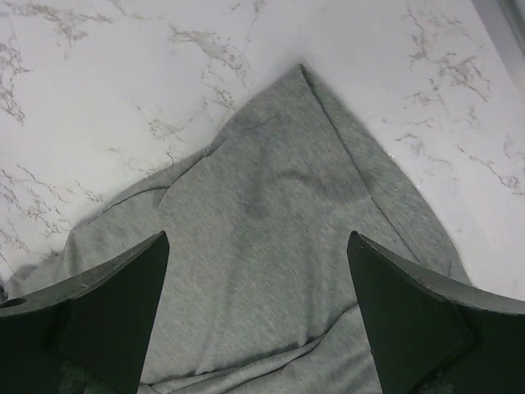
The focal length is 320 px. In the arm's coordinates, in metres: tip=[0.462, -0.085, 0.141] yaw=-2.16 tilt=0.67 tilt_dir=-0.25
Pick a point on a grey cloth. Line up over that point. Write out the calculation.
Grey cloth: at (259, 213)
Going straight down, the gripper lands at: (296, 187)
Offset right in the picture ≈ -0.032 m
Offset up in the picture ≈ -0.025 m
Picture right, in the arm's axes = (cos(yaw), sin(yaw)) = (cos(-2.16), sin(-2.16)) = (-0.556, -0.831)
Picture up, in the arm's axes = (-sin(yaw), cos(yaw)) = (0.831, -0.556)
Move = offset right × picture right + offset up × picture up = -0.032 × (-0.556, -0.831) + (-0.025) × (0.831, -0.556) = (-0.003, 0.040) m
Target = tip + move = (0.462, -0.085) + (-0.003, 0.040) = (0.459, -0.045) m
Distance to move = √((-0.003)² + 0.040²) = 0.040 m
Lined up before moving (within 0.02 m)? 0.040 ≥ 0.02, so no
